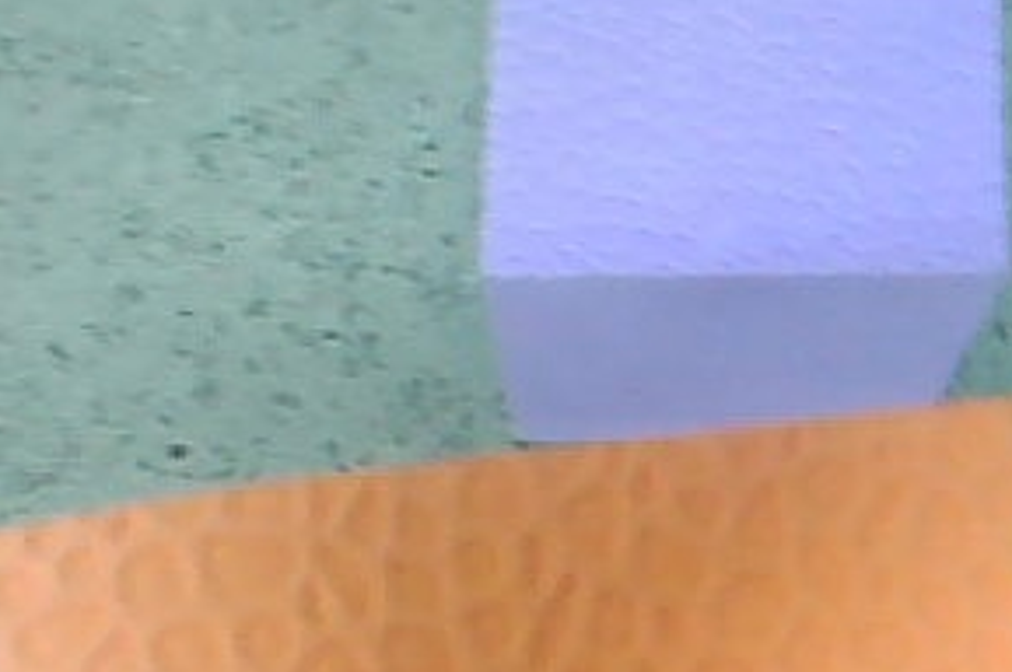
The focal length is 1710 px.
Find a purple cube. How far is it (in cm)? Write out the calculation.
Location: (747, 159)
Opposite edges: (489, 136), (1001, 127)
Size in the image = sqrt((1001 - 489)**2 + (136 - 127)**2) = 512 px
Physical size ~ 5.9 cm
Depth = focal length * physical size / size in the image = 1710 * 5.9 / 512 = 19.7 cm
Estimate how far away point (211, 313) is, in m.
0.262
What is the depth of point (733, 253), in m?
0.196
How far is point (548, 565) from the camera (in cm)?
9.4
